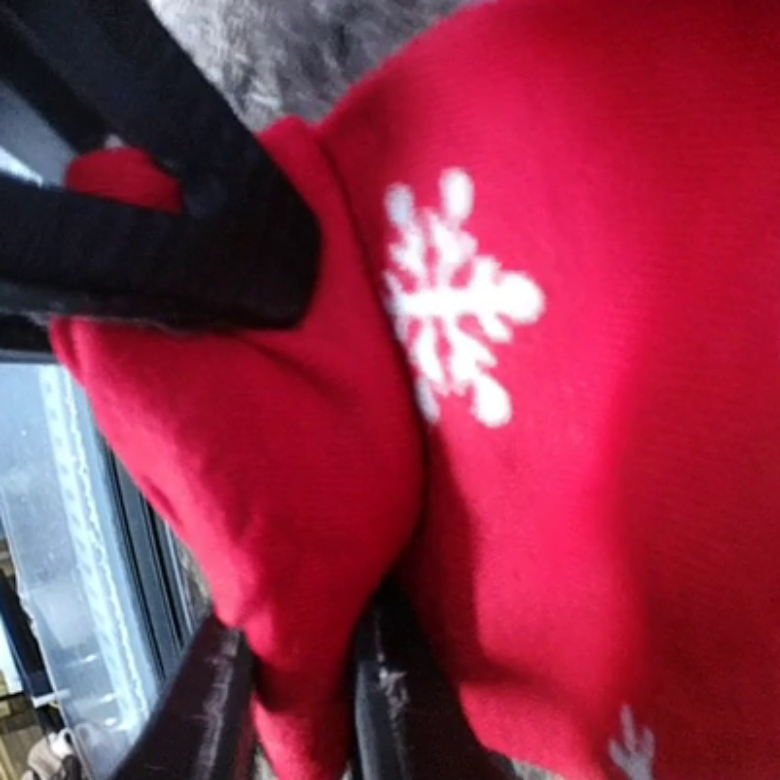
Input: Q: how far are the fingertips from the red fabric located at (654, 162)?
1: 3.7 inches
2: 2.5 inches
Output: 2
